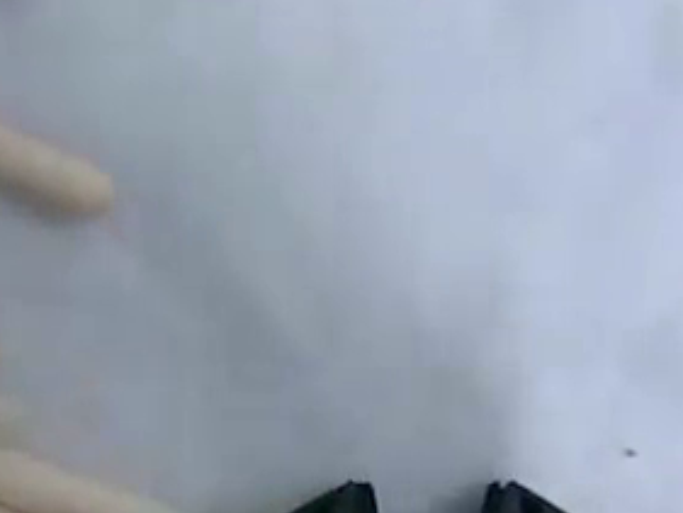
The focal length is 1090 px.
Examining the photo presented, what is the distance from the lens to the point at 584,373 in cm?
14.3

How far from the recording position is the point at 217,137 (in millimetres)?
134

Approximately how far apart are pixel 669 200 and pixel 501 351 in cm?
2.9

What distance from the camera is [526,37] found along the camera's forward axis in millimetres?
137

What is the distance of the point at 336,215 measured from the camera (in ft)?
0.451

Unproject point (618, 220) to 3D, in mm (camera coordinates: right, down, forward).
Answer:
(36, -5, 140)

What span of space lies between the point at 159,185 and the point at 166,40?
0.055 ft

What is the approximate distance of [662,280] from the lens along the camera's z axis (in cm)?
14.2

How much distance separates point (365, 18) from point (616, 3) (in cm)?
3.1

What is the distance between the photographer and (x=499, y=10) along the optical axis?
0.136 m

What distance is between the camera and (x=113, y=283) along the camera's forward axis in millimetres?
136

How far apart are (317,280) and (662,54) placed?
52 millimetres

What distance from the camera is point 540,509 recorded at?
0.123 m

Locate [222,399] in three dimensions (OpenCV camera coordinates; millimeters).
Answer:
(-15, 18, 141)

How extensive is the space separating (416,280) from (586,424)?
0.101 ft

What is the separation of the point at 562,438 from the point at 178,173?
2.37 inches

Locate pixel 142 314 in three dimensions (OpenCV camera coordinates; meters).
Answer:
(-0.024, 0.007, 0.138)

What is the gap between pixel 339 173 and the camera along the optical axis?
0.449ft
